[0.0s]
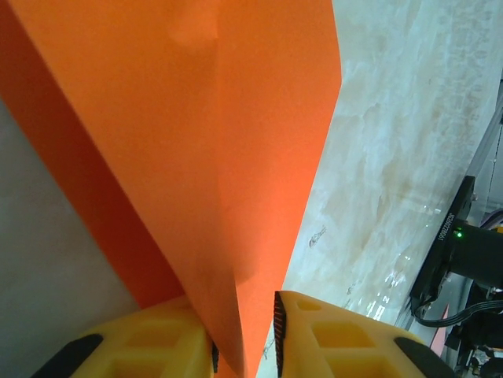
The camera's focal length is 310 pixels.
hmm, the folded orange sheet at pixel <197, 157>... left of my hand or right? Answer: Left.
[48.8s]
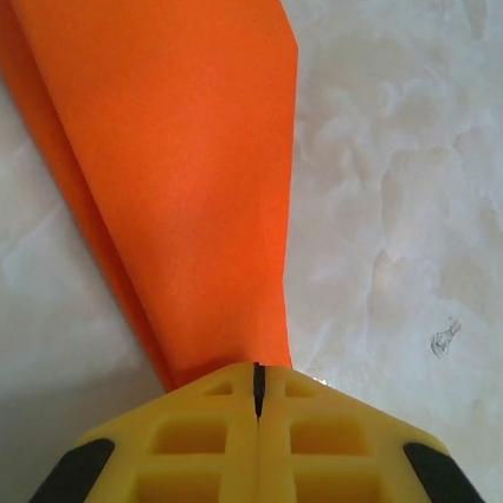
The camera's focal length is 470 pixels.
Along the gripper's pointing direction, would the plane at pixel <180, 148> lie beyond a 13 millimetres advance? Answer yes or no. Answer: Yes.
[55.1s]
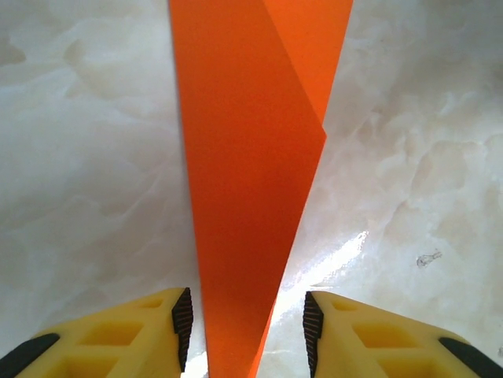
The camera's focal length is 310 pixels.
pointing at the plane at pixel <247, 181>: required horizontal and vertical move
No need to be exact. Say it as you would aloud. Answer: Left by zero millimetres, then up by twenty-two millimetres.
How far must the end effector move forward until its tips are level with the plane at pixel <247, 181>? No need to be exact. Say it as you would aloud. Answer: Forty-three millimetres.
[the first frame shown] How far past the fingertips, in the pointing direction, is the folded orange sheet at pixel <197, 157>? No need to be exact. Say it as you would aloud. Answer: Six millimetres.
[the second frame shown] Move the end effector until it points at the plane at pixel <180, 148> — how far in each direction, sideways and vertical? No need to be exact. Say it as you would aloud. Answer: Left by sixteen millimetres, then up by forty-four millimetres.
